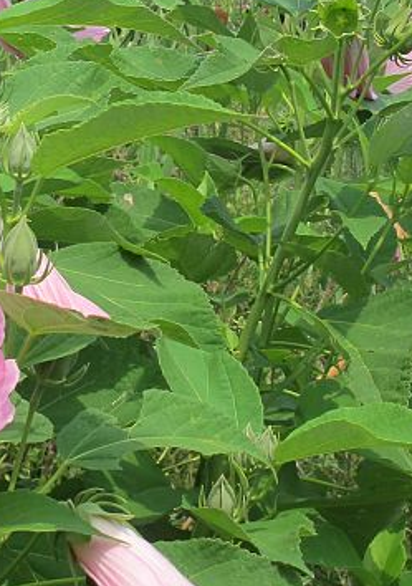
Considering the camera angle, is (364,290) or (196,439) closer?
(196,439)

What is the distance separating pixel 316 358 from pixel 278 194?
222mm

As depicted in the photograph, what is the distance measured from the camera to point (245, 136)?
2939 mm

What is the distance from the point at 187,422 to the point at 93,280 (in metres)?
0.14

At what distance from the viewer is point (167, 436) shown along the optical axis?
941 mm

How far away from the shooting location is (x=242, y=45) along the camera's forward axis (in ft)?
4.65

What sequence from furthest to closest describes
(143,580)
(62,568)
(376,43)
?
(376,43) → (62,568) → (143,580)

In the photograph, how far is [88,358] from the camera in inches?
48.8

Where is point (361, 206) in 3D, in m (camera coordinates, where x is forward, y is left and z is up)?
(1.42, -0.17, 0.09)

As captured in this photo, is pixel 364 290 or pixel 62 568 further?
pixel 364 290

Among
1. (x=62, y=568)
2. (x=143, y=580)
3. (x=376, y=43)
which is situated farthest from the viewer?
(x=376, y=43)

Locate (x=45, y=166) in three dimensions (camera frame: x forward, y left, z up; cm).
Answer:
(94, 12, 9)

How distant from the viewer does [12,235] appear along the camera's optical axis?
872 mm

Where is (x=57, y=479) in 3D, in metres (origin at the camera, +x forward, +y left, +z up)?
(0.98, 0.11, -0.14)

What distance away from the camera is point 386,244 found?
1443 millimetres

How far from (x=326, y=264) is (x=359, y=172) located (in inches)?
36.3

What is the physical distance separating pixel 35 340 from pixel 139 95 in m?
0.26

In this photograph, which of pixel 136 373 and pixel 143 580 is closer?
pixel 143 580

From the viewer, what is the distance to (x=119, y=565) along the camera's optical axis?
0.92 metres

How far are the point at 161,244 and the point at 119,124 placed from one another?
20.3 inches

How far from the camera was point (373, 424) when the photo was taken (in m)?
0.95

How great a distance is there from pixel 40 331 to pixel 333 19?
57 centimetres

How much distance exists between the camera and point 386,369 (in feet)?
4.15
